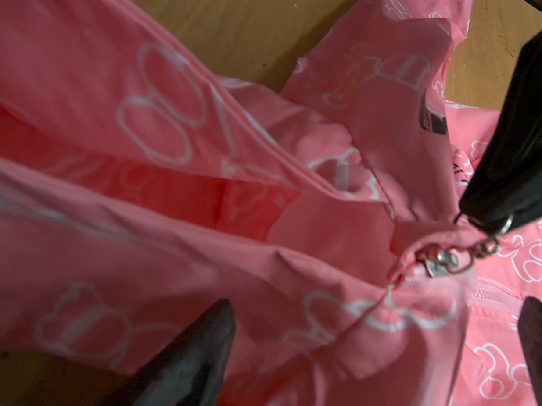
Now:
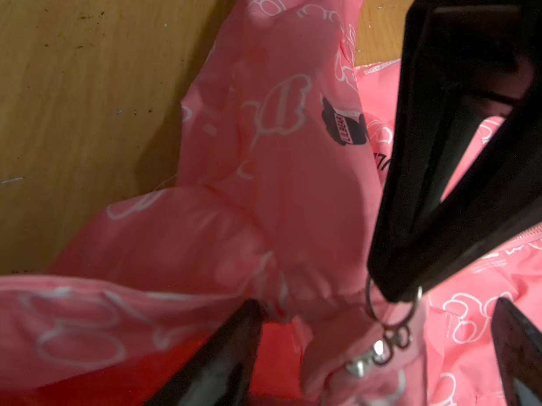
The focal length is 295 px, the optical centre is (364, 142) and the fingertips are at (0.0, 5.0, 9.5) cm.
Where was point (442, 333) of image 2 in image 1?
[474, 376]
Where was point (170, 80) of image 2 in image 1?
[285, 48]
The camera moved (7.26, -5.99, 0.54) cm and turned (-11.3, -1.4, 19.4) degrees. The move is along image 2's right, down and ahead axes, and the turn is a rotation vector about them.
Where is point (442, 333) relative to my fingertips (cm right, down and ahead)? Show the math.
Match in image 1: (474, 376)
Lens distortion: small
With the camera's turn undone = (474, 376) rotated by (11.3, 1.4, -19.4) degrees = (525, 252)
Shift in x = 525 - 442 = 83 px
Pixels from centre = 525 - 364 = 161 px
Depth = (focal length × move right - pixels from centre × move ahead) / shift = (295 × 7.26 - 161 × 0.54) / 83 = (2141.7 - 86.94) / 83 = 2054.76 / 83 = 24.8 cm
Right of the camera ≈ 6.5 cm
Down from the camera ≈ 15.1 cm
Offset = (right, down, depth) - fingertips = (6.5, 15.1, 24.8) - (0.0, 5.0, 9.5) = (6.5, 10.1, 15.3) cm
Is that point where the fingertips would close? no
